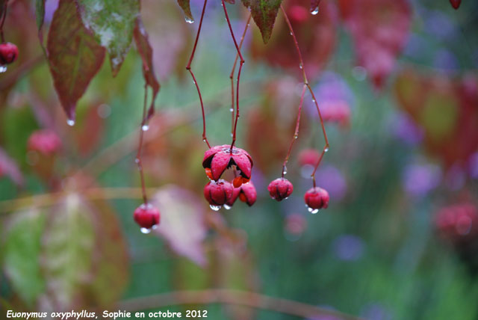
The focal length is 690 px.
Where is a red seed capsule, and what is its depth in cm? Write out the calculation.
Pixel: (226, 161)
Endpoints: (203, 159), (252, 163)
Apparent size = √((252 - 203)² + (163 - 159)²) = 49 px
Real size ≈ 1.8 cm
Depth = focal length × real size / apparent size = 690 × 1.8 / 49 = 25.3 cm
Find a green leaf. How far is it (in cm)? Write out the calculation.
Pixel: (68, 250)
Endpoints: (65, 307), (72, 194)
Apparent size = √((72 - 65)² + (307 - 194)²) = 113 px
Real size ≈ 6.1 cm
Depth = focal length × real size / apparent size = 690 × 6.1 / 113 = 37.2 cm
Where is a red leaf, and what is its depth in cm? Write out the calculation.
Pixel: (146, 62)
Endpoints: (138, 18), (152, 114)
Apparent size = √((152 - 138)² + (114 - 18)²) = 97 px
Real size ≈ 3.6 cm
Depth = focal length × real size / apparent size = 690 × 3.6 / 97 = 25.6 cm
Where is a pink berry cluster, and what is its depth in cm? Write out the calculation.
Pixel: (225, 188)
Endpoints: (224, 144), (230, 208)
Apparent size = √((230 - 224)² + (208 - 144)²) = 64 px
Real size ≈ 2.4 cm
Depth = focal length × real size / apparent size = 690 × 2.4 / 64 = 25.9 cm
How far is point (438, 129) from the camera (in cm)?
47.6
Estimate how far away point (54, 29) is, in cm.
25.9
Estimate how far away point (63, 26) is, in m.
0.260
